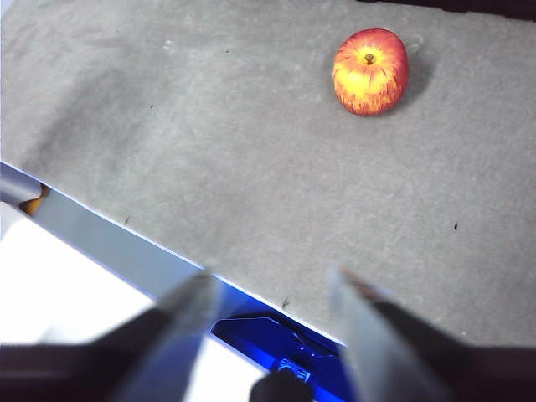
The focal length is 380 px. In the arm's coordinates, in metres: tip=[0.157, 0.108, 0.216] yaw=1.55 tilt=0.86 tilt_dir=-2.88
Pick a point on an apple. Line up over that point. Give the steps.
Apple: at (369, 71)
Going straight down, the gripper lands at: (349, 335)
Error right in the image ≈ 0.042 m
Error up in the image ≈ 0.209 m
Image right, in the arm's axes = (cos(yaw), sin(yaw)) = (cos(1.55), sin(1.55)) = (0.021, 1.000)
Image up, in the arm's axes = (-sin(yaw), cos(yaw)) = (-1.000, 0.021)
Move = error right · image right + error up · image up = 0.042 · (0.021, 1.000) + 0.209 · (-1.000, 0.021) = (-0.208, 0.046) m
Goal = tip + move = (0.157, 0.108) + (-0.208, 0.046) = (-0.051, 0.154) m
Distance to move = √((-0.208)² + 0.046²) = 0.213 m
Lined up to begin with (within 0.02 m)? 0.213 ≥ 0.02, so no
